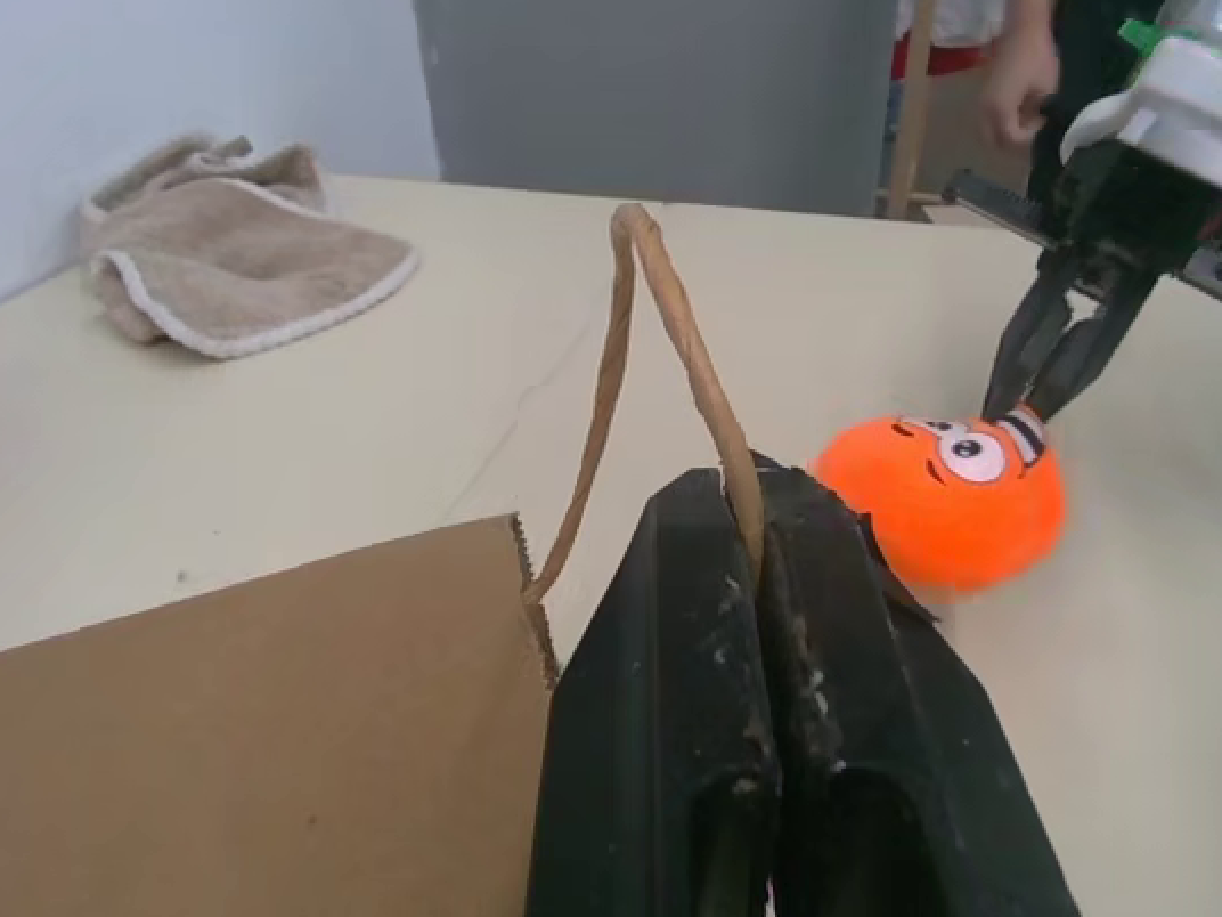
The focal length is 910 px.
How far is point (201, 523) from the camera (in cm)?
39.7
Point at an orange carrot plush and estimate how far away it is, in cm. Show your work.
Location: (960, 496)
Opposite edges: (934, 423), (948, 587)
Apparent size = √((948 − 934)² + (587 − 423)²) = 165 px
Actual size ≈ 5.5 cm
Depth = focal length × actual size / apparent size = 910 × 5.5 / 165 = 30.3 cm
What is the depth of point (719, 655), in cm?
6.1
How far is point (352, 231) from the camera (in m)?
0.620
